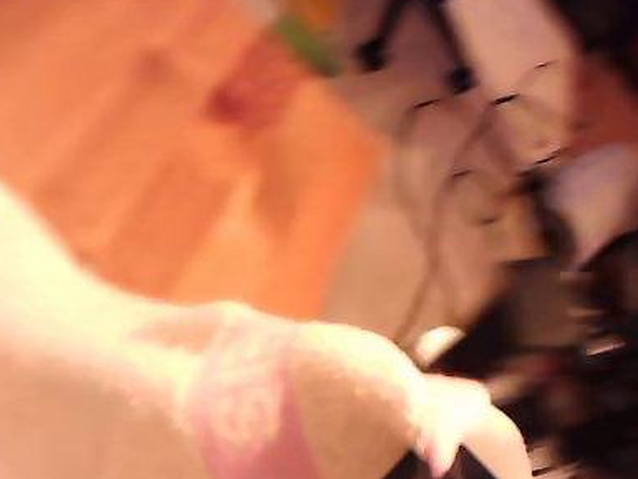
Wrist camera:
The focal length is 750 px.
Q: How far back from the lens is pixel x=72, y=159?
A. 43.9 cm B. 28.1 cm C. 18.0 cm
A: A
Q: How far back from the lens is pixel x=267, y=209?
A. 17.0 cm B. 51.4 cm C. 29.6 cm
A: B
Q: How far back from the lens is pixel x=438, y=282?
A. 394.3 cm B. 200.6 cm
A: B
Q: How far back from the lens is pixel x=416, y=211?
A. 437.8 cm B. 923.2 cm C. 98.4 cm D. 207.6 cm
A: D
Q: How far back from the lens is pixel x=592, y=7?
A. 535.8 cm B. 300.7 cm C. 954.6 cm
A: B
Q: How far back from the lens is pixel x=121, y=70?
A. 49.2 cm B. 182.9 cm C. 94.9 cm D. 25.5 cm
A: A
